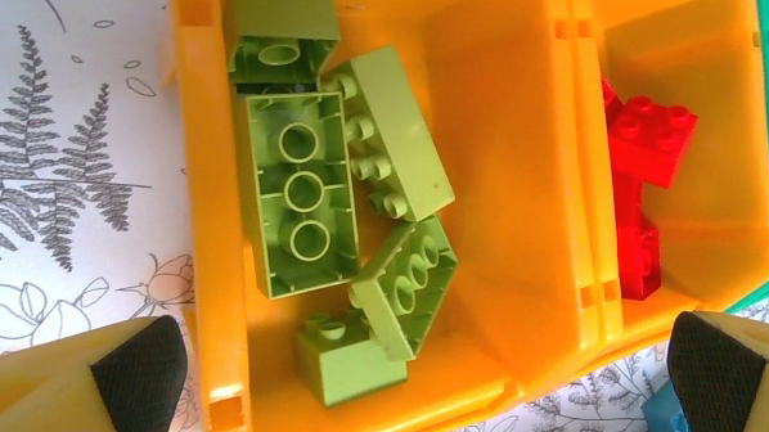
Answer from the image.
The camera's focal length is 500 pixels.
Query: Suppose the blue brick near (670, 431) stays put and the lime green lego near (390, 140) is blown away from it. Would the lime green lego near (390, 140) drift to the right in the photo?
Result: no
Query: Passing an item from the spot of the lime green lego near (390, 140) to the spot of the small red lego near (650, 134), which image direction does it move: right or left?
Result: right
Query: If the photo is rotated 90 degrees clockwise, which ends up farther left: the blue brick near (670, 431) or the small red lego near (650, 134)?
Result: the blue brick
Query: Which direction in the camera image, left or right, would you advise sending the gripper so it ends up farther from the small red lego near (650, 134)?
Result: left
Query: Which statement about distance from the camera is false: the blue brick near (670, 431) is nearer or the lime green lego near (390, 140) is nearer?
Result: the blue brick is nearer
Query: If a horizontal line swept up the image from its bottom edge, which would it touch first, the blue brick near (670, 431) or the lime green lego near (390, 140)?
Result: the blue brick
